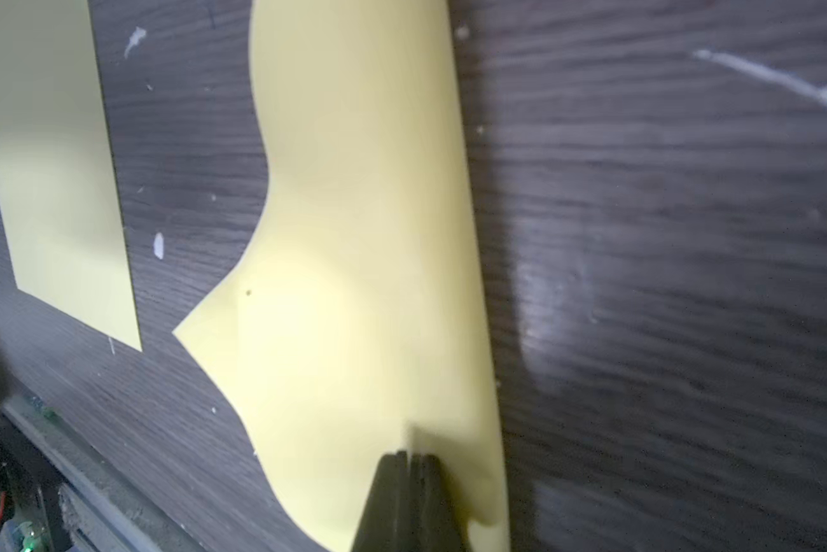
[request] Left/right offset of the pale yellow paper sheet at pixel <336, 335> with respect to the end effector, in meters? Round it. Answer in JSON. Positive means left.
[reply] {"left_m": 0.02}
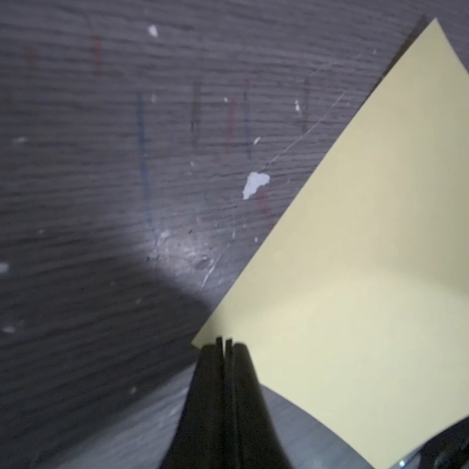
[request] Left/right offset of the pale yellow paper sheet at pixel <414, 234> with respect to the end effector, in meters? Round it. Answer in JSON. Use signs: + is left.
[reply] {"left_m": -0.08}
